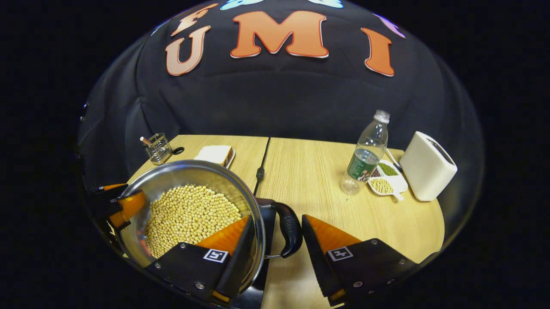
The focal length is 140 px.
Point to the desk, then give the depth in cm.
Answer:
[318, 180], 35.1 cm

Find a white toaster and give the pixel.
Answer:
[427, 167]

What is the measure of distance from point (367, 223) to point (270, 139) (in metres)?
0.451

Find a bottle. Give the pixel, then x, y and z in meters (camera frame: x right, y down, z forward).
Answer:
[365, 154], at (0.176, -0.008, 0.230)

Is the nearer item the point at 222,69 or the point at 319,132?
the point at 222,69

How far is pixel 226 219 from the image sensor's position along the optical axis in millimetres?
172

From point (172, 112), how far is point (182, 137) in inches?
7.46

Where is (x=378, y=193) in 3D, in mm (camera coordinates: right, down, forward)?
(264, 104, 273)

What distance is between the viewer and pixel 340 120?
0.522m

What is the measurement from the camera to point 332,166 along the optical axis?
1.307 ft

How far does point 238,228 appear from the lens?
11.2cm

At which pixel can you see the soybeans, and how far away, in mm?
[189,217], 167 mm

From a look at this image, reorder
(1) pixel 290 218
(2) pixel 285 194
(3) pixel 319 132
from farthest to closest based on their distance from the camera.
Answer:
(3) pixel 319 132 > (2) pixel 285 194 > (1) pixel 290 218

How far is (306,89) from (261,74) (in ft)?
0.589

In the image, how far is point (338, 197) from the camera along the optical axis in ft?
0.986

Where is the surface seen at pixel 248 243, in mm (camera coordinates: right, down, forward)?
(-25, 87, 101)

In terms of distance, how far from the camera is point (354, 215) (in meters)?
0.251

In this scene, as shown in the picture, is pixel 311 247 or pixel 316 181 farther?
pixel 316 181

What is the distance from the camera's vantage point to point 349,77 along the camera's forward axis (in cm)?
39.2

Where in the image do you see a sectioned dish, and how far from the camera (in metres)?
(384, 180), 0.306 metres

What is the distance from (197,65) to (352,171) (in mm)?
709

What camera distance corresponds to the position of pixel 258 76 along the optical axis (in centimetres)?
43.6
